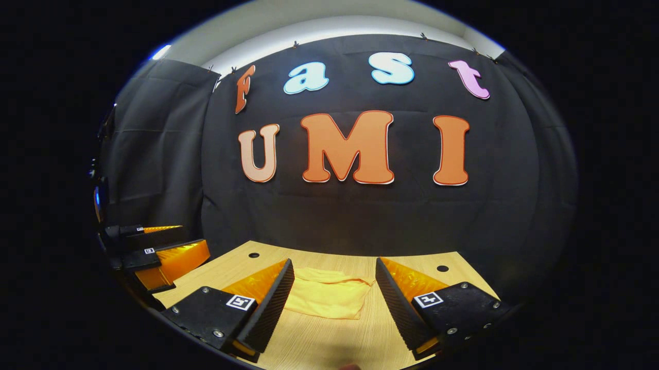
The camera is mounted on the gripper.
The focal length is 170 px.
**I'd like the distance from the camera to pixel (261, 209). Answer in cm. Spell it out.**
seventy-seven centimetres

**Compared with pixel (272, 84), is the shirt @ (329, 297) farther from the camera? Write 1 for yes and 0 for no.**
0

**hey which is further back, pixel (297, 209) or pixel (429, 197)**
pixel (297, 209)

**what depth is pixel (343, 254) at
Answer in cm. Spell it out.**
seventy centimetres

